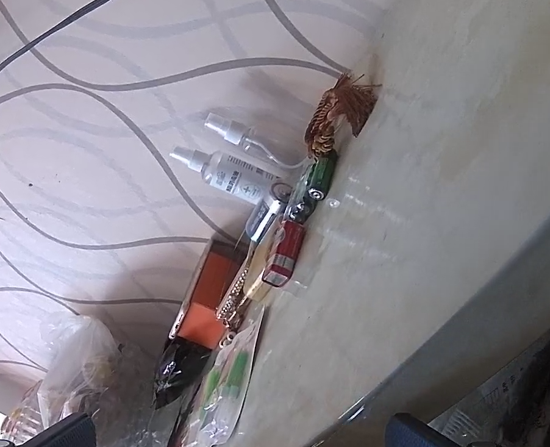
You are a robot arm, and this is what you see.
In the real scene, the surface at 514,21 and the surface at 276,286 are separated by 236 millimetres, point to point.
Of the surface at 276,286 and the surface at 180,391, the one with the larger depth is the surface at 180,391.
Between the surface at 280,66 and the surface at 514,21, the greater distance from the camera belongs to the surface at 280,66.
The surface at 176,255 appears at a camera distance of 596 millimetres.
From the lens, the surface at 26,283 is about 672 millimetres away.
